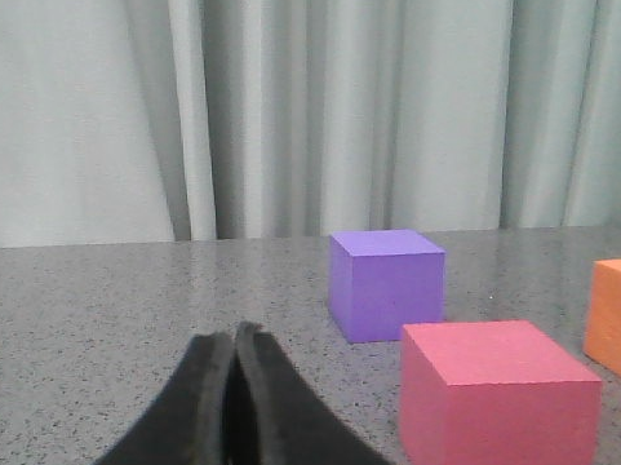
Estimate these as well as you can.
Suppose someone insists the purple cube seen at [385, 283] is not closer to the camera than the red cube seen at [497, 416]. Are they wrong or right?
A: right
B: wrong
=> A
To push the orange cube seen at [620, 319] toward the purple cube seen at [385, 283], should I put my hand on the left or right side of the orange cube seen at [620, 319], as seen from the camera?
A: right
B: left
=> A
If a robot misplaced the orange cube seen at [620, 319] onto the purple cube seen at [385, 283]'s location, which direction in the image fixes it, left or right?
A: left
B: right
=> B
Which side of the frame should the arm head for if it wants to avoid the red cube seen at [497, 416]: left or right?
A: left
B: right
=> A
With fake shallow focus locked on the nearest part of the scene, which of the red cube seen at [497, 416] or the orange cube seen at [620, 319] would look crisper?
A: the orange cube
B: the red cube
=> B
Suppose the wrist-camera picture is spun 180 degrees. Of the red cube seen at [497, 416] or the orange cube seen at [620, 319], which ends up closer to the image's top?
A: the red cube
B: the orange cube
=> A
